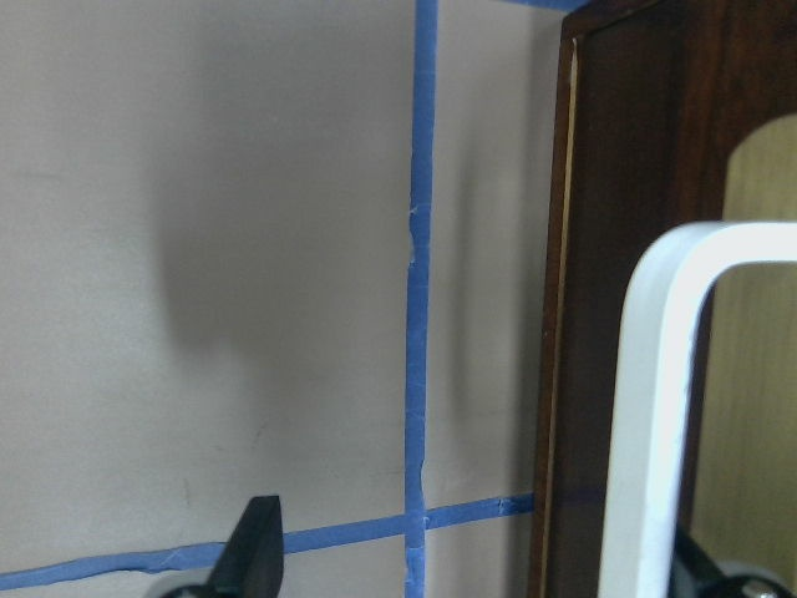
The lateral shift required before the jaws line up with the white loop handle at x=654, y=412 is 0.048 meters right.
